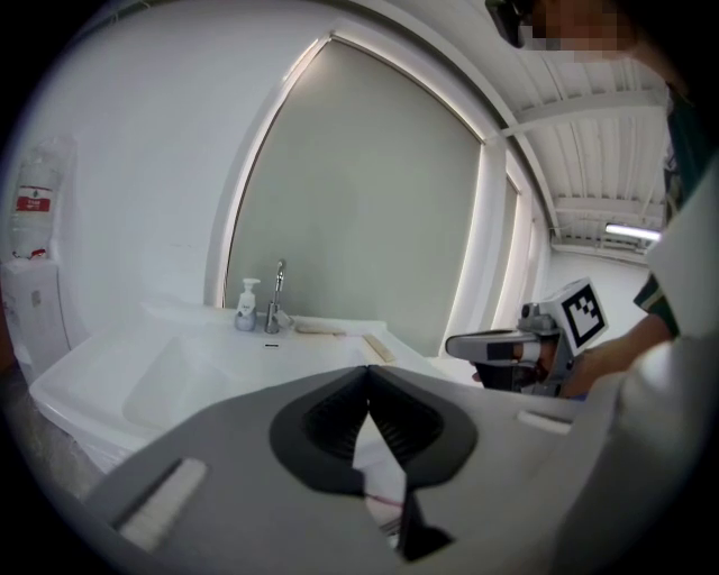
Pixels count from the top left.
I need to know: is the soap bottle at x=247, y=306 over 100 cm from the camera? no
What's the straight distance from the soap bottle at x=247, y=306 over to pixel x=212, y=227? ~28.7 cm
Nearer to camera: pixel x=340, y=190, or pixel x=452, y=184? pixel x=340, y=190
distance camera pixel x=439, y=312 ~124.4 cm
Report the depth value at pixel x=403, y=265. ~98.3 cm
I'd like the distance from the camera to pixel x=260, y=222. ~61.6 cm
